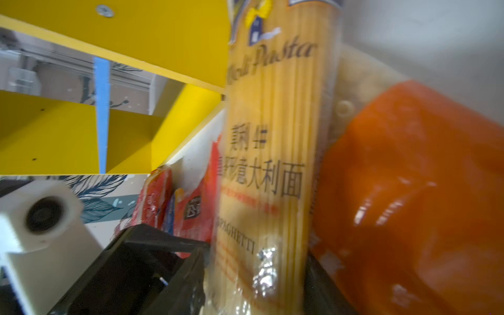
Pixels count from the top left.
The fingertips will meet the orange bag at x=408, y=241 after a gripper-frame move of 2 inches right, 1 inch up and 1 inch back.
